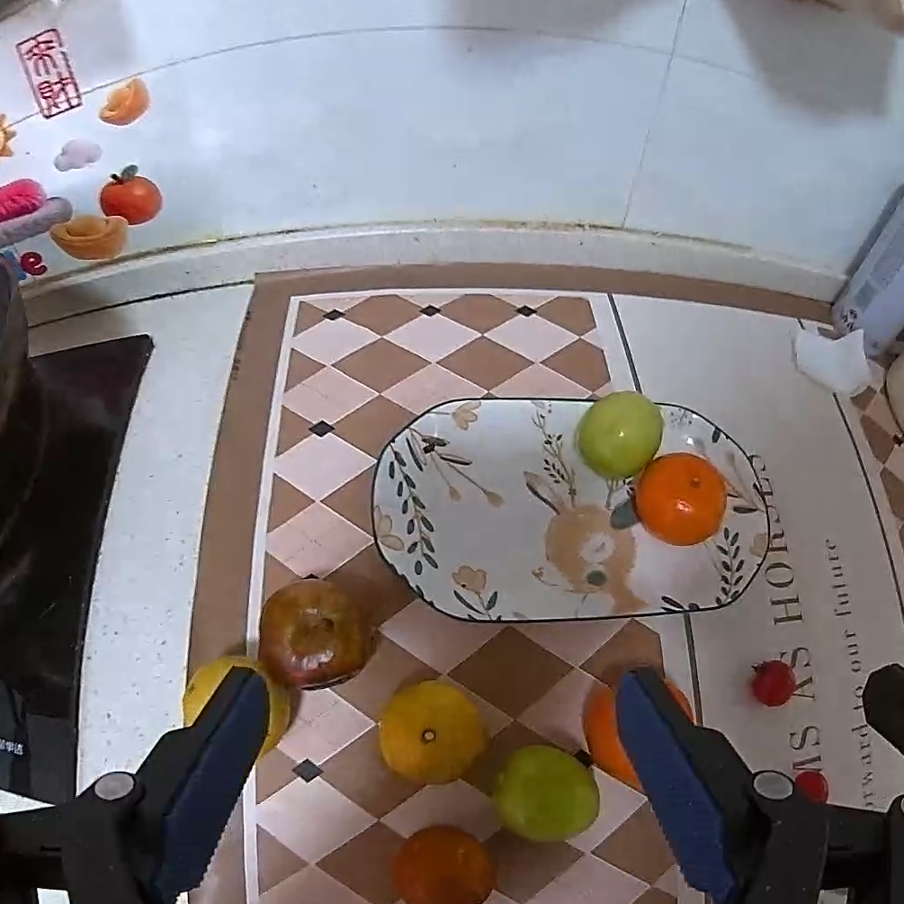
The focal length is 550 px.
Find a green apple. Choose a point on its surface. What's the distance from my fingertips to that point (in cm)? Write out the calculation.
Where the fingertips would meet: at (439, 668), depth: about 13.1 cm
Green apple: at (621, 433), depth: about 34.0 cm
Forward = object depth - fingertip depth = 34.0 - 13.1 = 20.9 cm
Right of the fingertips: about 11.7 cm
Down from the fingertips: about -9.4 cm
Distance = sqrt(forward^2 + right^2 + down^2) = sqrt(20.9^2 + 11.7^2 + (-9.4)^2) = 25.7 cm
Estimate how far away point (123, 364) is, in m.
0.434
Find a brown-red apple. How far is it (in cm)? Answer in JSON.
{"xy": [315, 633], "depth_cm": 28.9}
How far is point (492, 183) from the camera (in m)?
0.411
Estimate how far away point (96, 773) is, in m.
0.300
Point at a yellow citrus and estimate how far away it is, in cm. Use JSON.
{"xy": [432, 732], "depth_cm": 26.9}
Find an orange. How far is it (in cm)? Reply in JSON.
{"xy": [681, 498], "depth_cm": 32.6}
